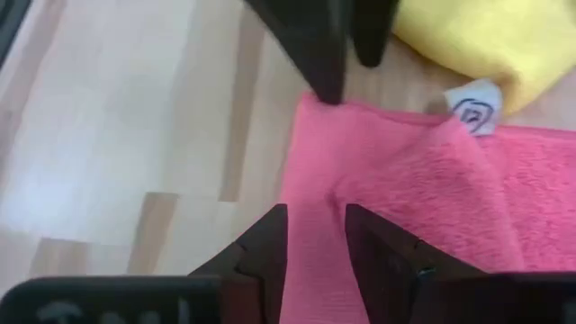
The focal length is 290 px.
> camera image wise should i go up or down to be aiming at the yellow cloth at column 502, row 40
Up
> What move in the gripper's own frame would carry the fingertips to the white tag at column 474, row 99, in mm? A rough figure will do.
72 millimeters to the right, 37 millimeters up and 34 millimeters forward
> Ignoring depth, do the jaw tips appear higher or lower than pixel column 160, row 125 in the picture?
Lower
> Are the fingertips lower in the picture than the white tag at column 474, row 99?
Yes
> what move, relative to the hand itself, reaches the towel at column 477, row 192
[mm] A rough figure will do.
68 millimeters to the right, 2 millimeters up and 13 millimeters forward
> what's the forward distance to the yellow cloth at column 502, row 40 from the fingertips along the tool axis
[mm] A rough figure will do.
Approx. 48 millimeters
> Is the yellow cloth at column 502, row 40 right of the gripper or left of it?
Right
